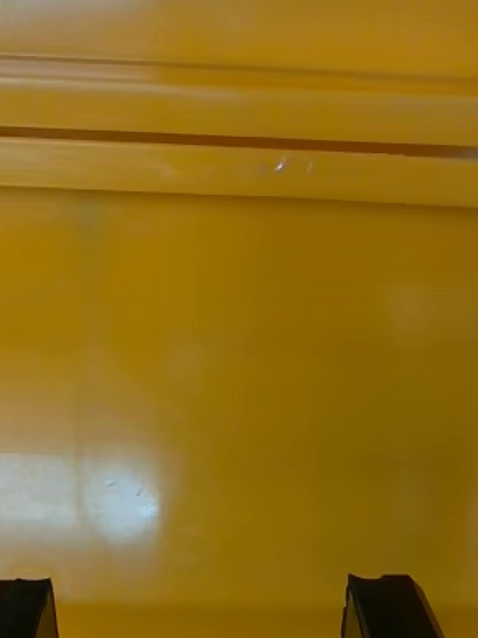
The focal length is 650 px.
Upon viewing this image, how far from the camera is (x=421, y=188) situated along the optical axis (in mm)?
205

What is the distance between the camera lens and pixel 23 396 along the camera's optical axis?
0.956 feet

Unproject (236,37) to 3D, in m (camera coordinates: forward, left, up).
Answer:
(0.242, 0.001, 0.107)

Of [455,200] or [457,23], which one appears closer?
[455,200]

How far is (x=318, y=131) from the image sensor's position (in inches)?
7.71

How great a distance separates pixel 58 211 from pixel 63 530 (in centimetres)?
16.0

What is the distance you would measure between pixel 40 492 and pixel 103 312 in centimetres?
9.9

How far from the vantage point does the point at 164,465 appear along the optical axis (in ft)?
1.02

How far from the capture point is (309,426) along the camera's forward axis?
1.011 feet

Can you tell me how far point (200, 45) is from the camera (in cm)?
24.2

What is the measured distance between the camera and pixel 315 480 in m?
0.32

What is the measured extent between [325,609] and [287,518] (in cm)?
6.3

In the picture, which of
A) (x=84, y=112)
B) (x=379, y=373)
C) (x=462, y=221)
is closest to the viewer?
(x=84, y=112)

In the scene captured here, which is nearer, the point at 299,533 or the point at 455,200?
the point at 455,200

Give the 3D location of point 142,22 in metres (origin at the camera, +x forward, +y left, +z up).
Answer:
(0.237, 0.036, 0.112)

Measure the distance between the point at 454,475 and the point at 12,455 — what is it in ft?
0.70

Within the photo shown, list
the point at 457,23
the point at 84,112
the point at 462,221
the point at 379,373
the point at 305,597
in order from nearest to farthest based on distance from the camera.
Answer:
the point at 84,112, the point at 457,23, the point at 462,221, the point at 379,373, the point at 305,597

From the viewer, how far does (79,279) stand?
0.27m

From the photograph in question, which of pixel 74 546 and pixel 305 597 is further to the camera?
pixel 305 597

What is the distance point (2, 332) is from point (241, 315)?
0.344 feet

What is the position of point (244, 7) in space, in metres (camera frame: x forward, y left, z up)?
(0.239, -0.002, 0.117)

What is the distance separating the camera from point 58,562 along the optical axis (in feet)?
1.07

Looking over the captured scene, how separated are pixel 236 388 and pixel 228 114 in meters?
0.14
